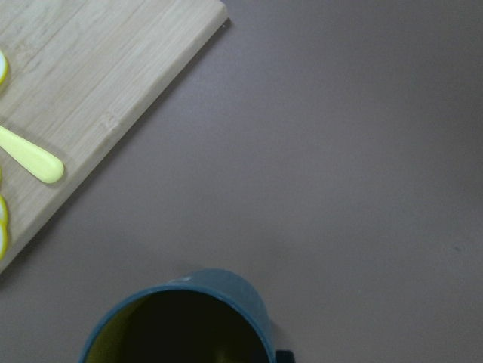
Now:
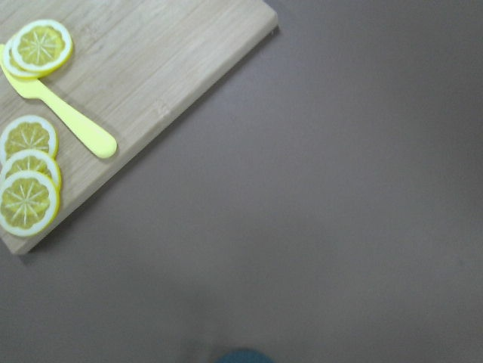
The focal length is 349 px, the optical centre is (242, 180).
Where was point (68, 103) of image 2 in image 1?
[7, 128]
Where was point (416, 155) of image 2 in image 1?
[392, 139]
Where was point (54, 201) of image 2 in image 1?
[1, 237]
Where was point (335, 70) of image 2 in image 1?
[294, 58]
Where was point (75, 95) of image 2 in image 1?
[15, 118]
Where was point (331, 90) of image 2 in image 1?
[292, 80]
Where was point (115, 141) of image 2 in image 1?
[62, 164]
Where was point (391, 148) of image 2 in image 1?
[364, 135]
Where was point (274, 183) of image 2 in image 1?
[241, 188]
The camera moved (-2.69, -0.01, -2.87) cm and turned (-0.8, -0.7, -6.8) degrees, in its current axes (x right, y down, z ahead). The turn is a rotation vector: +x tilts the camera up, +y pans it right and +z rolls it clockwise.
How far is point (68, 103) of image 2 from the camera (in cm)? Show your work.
Same point in image 1: (7, 128)
Lens distortion: small
Corrected for the turn = (7, 128) rotated by (0.8, 0.7, 6.8) degrees = (21, 96)
Disparity in x = 21 - 68 = -47 px
Pixels from centre = 21 - 242 = -221 px
Depth = (focal length * move right - pixels from centre * move ahead) / disparity = (349 * (-2.69) - (-221) * (-2.87)) / (-47) = (-938.81 - 634.27) / (-47) = -1573.08 / (-47) = 33.5 cm
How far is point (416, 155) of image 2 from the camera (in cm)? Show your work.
Same point in image 1: (392, 139)
Lens distortion: small
Corrected for the turn = (392, 139) rotated by (0.8, 0.7, 6.8) degrees = (401, 152)
Disparity in x = 401 - 416 = -15 px
Pixels from centre = 401 - 242 = 159 px
Depth = (focal length * move right - pixels from centre * move ahead) / disparity = (349 * (-2.69) - 159 * (-2.87)) / (-15) = (-938.81 - (-456.33)) / (-15) = -482.48 / (-15) = 32.2 cm
